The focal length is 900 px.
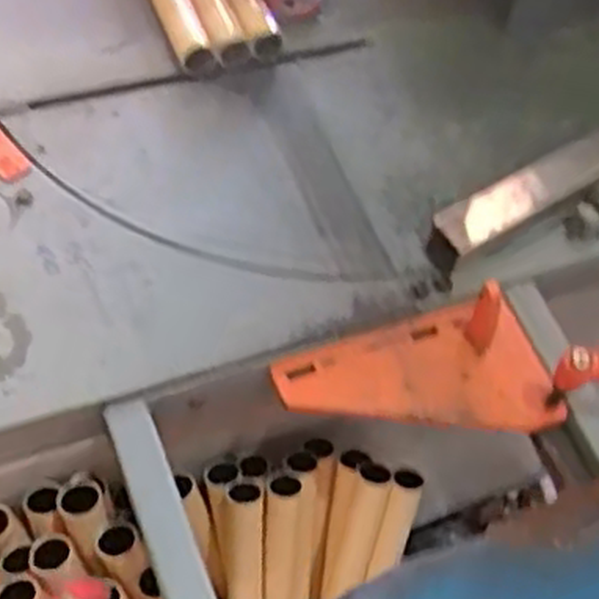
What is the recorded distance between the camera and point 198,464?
67.3 centimetres

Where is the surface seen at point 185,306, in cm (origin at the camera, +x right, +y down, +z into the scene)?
(-7.4, 0.5, 59.1)

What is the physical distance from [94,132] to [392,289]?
24.2 cm

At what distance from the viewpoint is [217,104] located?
695 mm

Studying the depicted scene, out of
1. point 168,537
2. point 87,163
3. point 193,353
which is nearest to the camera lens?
point 168,537

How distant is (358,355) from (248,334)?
74mm

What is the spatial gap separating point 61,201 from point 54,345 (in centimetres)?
11.2

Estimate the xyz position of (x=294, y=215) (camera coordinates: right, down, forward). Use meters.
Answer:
(-0.003, -0.059, 0.649)

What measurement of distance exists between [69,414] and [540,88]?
1.494 ft

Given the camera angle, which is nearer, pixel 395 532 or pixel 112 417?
pixel 112 417

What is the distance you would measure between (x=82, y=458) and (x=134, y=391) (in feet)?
0.271

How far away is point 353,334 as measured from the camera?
0.602 meters

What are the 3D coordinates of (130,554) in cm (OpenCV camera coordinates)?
(-10.9, 16.5, 57.5)

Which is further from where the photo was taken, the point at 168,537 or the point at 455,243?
the point at 455,243

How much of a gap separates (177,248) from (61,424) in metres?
0.143

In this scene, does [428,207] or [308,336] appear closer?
[308,336]

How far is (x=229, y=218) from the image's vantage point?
638 mm

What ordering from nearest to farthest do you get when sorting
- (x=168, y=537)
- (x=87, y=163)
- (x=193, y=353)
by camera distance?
(x=168, y=537)
(x=193, y=353)
(x=87, y=163)

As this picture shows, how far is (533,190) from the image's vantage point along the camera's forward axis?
2.076 feet

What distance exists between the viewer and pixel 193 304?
593 mm

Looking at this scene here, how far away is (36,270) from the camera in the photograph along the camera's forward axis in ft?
1.957

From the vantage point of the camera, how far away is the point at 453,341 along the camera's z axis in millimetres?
605

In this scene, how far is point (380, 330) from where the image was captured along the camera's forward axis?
23.72 inches
